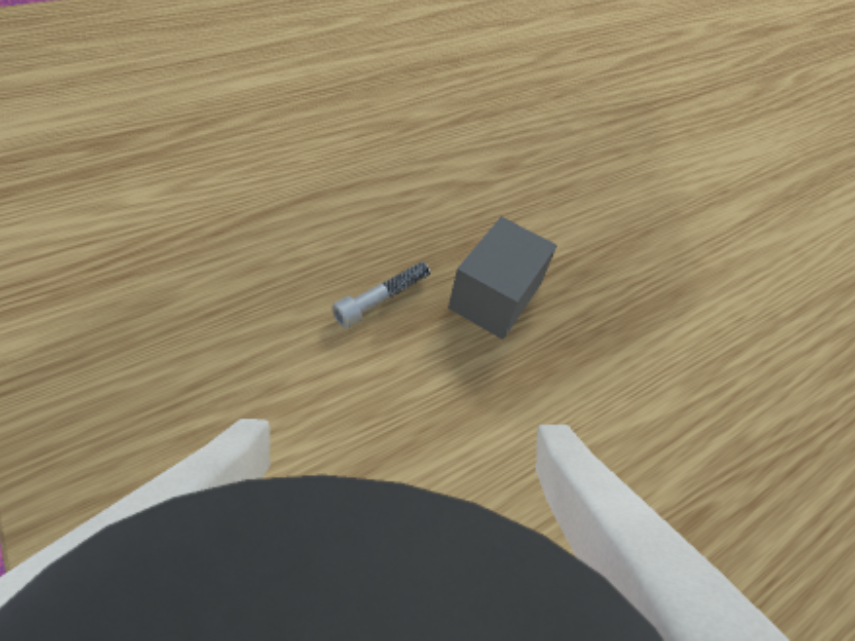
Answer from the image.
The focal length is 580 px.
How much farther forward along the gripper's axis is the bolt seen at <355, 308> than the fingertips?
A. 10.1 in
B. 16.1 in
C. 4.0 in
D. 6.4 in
C. 4.0 in
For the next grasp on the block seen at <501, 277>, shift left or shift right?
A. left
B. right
B. right
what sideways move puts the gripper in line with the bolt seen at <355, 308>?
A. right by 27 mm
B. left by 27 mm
B. left by 27 mm
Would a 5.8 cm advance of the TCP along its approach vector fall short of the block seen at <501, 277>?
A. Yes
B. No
A. Yes
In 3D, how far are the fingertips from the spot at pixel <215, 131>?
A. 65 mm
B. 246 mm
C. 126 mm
B. 246 mm
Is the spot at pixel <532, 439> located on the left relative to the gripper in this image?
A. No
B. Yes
A. No
